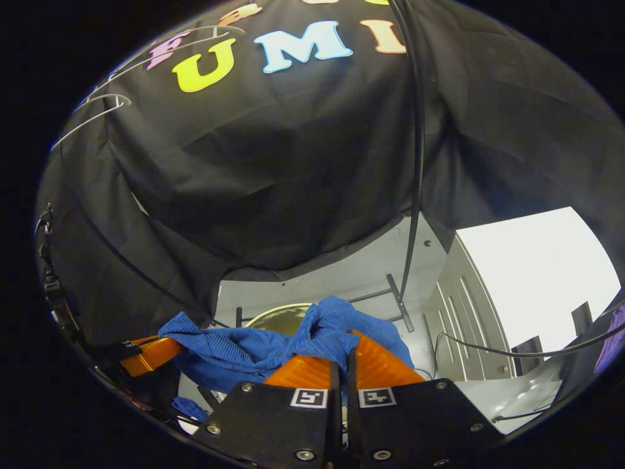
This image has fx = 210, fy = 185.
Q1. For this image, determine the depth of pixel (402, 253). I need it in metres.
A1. about 1.138 m

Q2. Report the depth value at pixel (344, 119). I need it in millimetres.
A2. about 704 mm

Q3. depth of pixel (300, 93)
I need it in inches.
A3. about 23.9 in

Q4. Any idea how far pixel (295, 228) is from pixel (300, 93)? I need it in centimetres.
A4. about 71.7 cm

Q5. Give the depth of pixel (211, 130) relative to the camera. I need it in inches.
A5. about 25.2 in

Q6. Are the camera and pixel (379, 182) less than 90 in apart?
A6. yes

